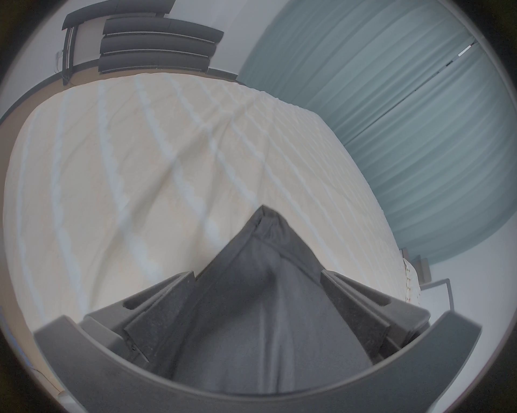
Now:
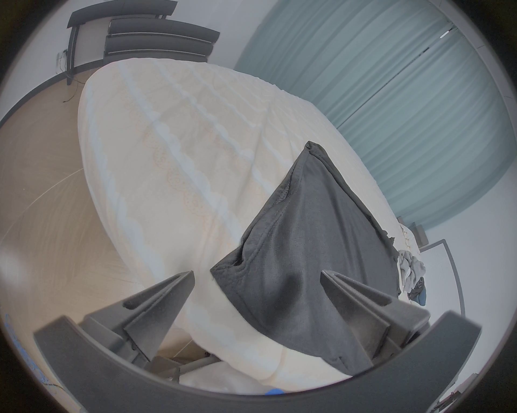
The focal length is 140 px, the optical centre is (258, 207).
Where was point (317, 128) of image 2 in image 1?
[310, 155]
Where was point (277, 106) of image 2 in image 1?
[235, 130]
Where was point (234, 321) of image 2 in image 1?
out of view
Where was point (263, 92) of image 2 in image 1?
[221, 107]
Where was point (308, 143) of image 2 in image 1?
[265, 207]
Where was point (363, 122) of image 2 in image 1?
[376, 141]
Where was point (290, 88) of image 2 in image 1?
[296, 96]
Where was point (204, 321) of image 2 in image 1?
out of view
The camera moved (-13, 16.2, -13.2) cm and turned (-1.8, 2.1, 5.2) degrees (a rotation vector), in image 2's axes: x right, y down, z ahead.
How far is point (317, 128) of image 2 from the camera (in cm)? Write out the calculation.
In image 1: (310, 155)
Lens distortion: too large to triangulate
Estimated depth: about 54.4 cm
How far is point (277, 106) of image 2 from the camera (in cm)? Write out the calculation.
In image 1: (235, 130)
Lens distortion: too large to triangulate
Estimated depth: about 38.2 cm
